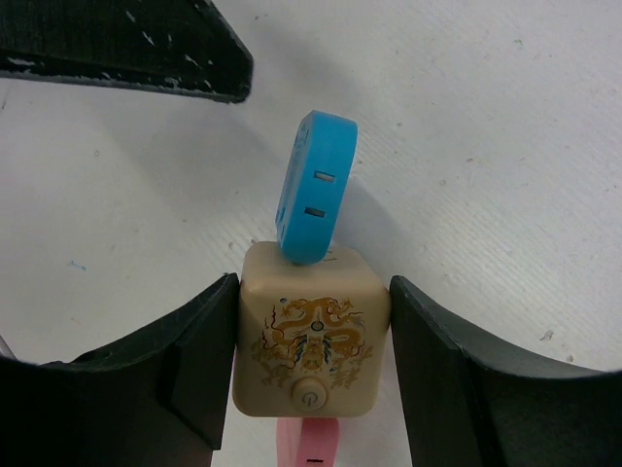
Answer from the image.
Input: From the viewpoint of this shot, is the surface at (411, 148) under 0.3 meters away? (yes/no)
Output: Yes.
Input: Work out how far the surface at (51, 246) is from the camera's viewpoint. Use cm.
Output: Roughly 26.6 centimeters.
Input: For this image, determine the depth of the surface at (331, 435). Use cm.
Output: That's 15.8 centimeters.
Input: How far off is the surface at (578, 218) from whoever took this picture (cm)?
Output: Around 19.4 centimeters.
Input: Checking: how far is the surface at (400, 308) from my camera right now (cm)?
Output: About 12.2 centimeters.
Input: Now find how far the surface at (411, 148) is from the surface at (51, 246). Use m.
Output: Just about 0.253 meters.
